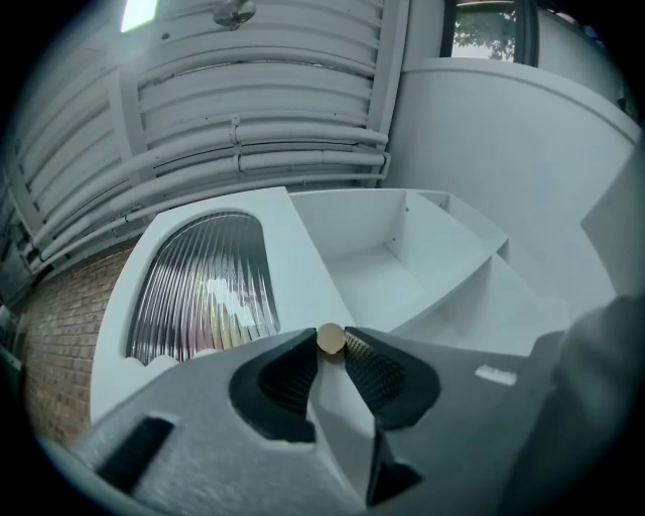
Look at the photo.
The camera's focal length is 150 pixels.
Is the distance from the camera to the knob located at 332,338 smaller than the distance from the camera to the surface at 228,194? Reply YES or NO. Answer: YES
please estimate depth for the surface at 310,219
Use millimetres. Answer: 395 mm
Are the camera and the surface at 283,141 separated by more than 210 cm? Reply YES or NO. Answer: NO
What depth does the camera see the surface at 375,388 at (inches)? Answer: 3 in
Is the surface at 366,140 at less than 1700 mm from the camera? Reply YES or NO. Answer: YES
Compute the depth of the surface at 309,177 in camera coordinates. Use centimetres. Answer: 93 cm
